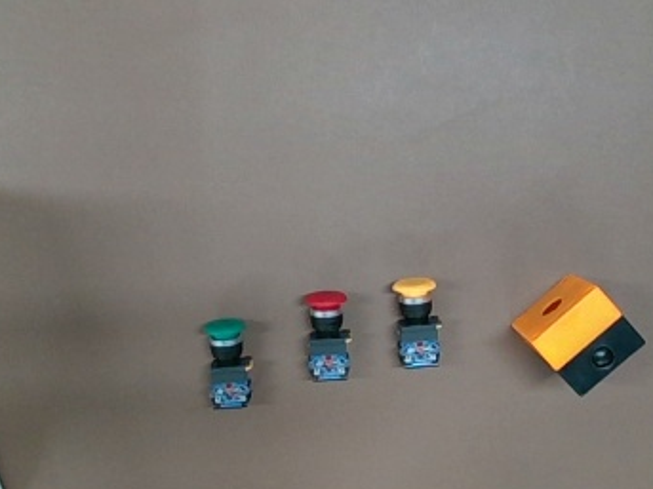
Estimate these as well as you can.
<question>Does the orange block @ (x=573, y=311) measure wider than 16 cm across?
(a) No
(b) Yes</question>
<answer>a</answer>
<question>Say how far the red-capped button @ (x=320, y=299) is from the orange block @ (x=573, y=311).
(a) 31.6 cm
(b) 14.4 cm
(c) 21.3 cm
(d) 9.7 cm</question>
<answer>c</answer>
